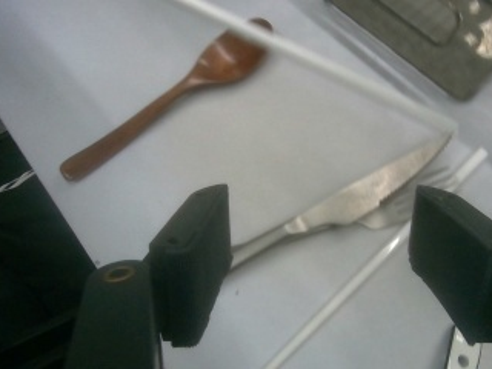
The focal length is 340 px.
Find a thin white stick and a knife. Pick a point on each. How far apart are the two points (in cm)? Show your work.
Thin white stick: pixel (319, 319), depth ≈ 19.9 cm
Knife: pixel (359, 197), depth ≈ 20.9 cm
Difference across the image ≈ 7.6 cm
Depth difference = 20.9 - 19.9 = 1.0 cm
Total distance = √(difference across the image² + depth difference²) = √(7.6² + 1.0²) = 7.7 cm
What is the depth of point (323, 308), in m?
0.201
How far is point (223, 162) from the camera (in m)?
0.234
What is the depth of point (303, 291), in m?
0.204
